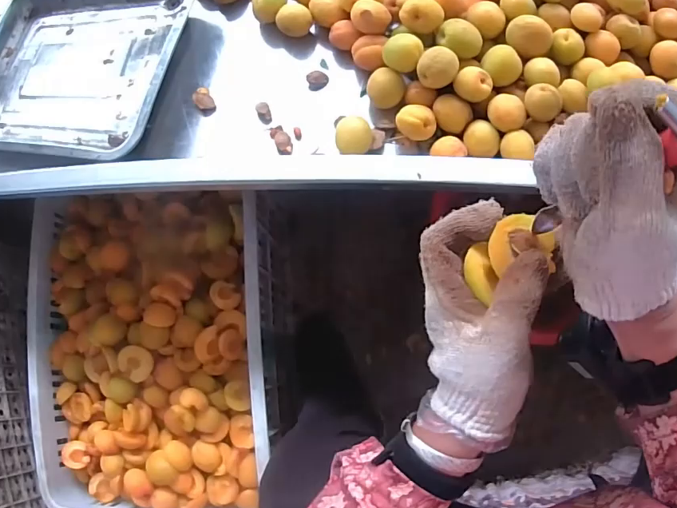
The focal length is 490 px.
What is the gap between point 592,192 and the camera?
0.206 metres

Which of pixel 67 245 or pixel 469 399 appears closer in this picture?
pixel 469 399

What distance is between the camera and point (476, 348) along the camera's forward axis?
26.9cm

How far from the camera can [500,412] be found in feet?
0.895

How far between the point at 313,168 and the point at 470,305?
8.65 inches

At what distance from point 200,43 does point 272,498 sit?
51.0 centimetres

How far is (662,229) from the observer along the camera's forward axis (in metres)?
0.182

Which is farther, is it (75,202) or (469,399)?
(75,202)

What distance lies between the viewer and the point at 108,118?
503mm

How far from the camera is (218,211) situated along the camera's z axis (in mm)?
650

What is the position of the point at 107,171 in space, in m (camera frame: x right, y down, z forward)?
(-0.225, -0.081, 0.436)

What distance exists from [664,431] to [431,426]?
6.01 inches

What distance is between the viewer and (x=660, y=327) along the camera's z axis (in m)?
0.218

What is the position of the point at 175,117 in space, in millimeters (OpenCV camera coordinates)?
(-181, -151, 507)

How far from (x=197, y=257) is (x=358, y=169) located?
1.014 ft

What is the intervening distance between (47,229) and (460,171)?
0.590 m

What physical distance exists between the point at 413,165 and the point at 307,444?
278 millimetres

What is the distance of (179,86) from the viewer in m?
0.523

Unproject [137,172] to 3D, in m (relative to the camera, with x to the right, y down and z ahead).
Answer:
(-0.193, -0.079, 0.438)

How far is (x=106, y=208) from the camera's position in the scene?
696mm
